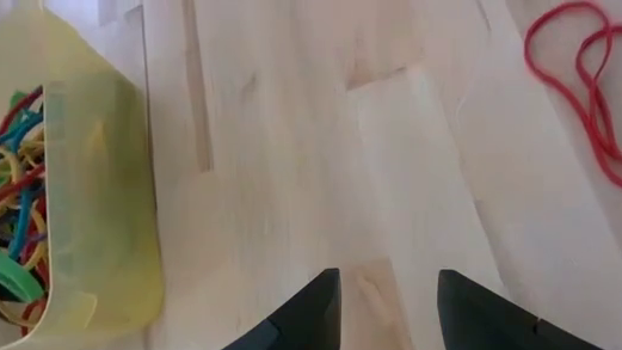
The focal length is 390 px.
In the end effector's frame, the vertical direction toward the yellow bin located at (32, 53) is up.
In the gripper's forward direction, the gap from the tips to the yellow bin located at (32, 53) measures 0.16 metres.
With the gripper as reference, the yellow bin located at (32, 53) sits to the left.
